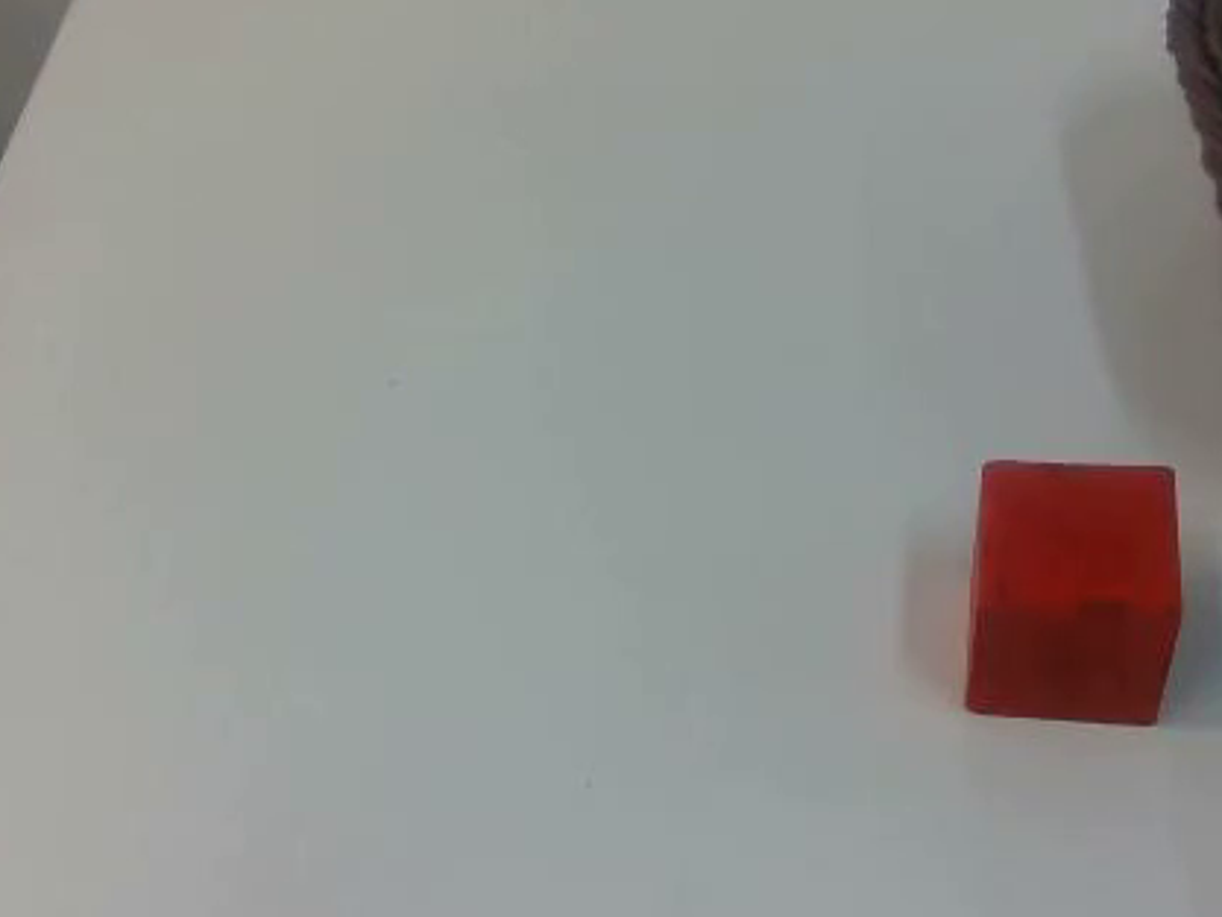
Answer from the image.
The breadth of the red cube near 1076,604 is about 1.9 inches.
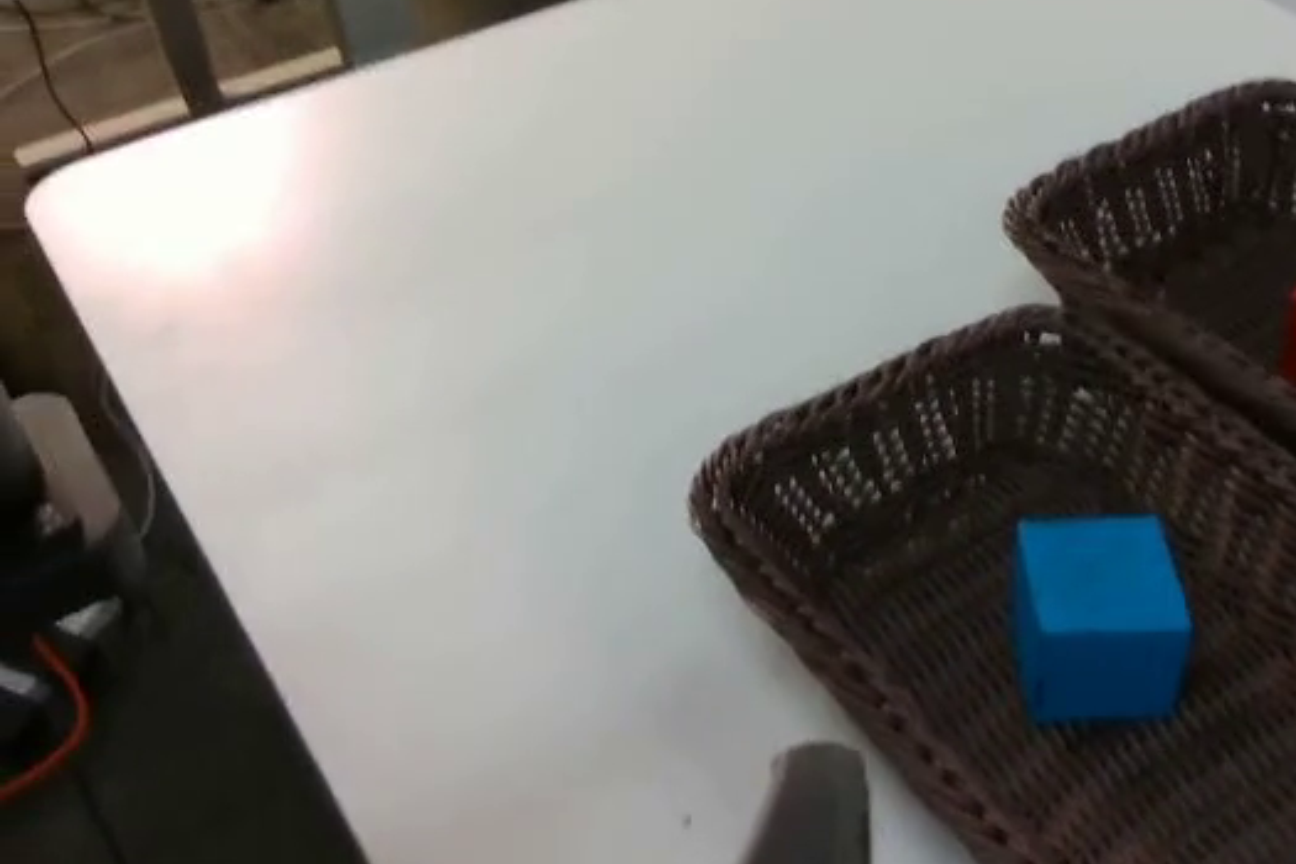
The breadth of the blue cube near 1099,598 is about 2.2 inches.
